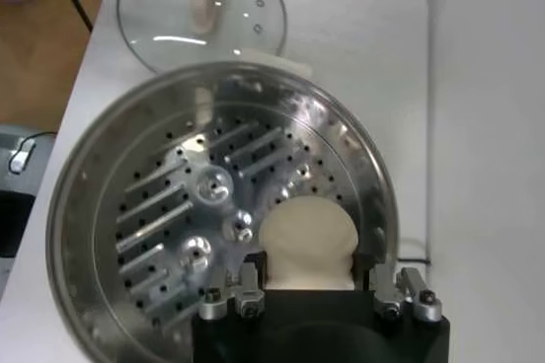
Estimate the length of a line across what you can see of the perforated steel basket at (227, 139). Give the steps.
Actual size ≈ 29.3 cm
Edges: (51, 277), (361, 127)
Size in pixels = √((361 − 51)² + (277 − 127)²) = 344 px
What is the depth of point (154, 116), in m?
0.34
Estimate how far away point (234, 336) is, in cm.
13.3
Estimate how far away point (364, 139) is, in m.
0.32
